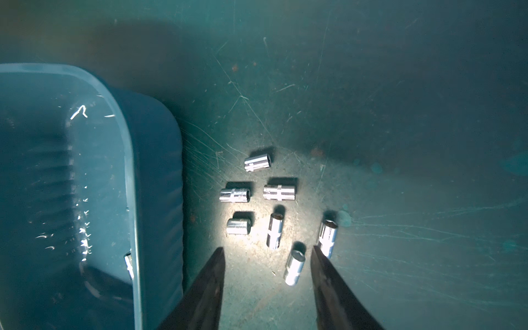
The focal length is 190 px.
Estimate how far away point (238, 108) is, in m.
0.161
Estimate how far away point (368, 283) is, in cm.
15.5
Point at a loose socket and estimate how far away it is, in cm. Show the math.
Location: (279, 192)
Edges: (263, 192), (295, 193)
Apparent size = √((295 - 263)² + (193 - 192)²) = 32 px
Actual size ≈ 2.6 cm
Depth = focal length × actual size / apparent size = 190 × 2.6 / 32 = 15.4 cm
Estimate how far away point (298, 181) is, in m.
0.157
